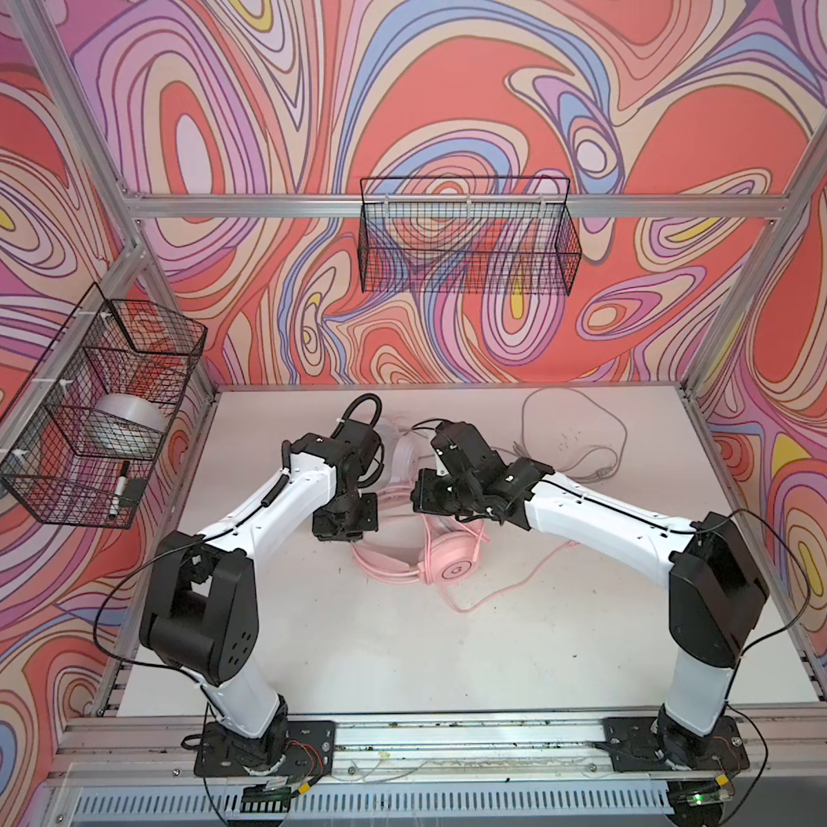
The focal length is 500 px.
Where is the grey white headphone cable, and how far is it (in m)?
(625, 441), 1.141 m
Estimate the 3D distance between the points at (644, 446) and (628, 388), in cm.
21.5
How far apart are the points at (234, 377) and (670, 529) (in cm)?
106.8
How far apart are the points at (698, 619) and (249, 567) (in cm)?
42.4
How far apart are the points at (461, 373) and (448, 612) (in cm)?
60.5
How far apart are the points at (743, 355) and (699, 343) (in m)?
0.134
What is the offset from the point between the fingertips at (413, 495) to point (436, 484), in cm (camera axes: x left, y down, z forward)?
-3.8, -2.7, -9.6
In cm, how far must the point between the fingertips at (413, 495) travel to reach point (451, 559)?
13.2
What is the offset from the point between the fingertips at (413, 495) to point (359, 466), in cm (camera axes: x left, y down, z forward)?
6.7, -5.9, -17.8
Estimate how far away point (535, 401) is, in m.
1.225
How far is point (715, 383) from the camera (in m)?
1.209
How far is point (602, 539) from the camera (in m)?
0.548
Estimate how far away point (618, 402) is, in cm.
122.8
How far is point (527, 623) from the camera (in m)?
0.867
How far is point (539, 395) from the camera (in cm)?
124.1
